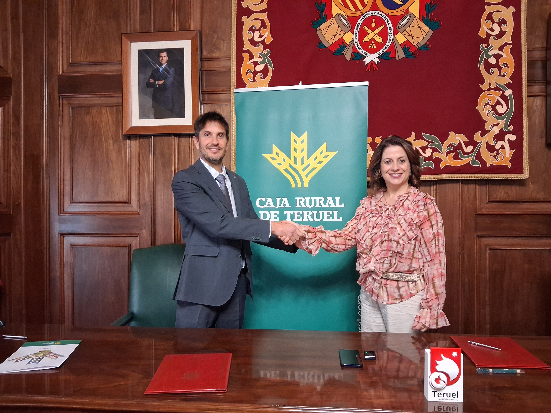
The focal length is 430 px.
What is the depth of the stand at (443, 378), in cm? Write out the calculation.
Endpoints: (443, 347), (443, 401)
Real size ≈ 15.9 cm
Apparent size = 401 - 347 = 54 px
Distance = focal length * real size / apparent size = 430 * 15.9 / 54 = 126.6 cm
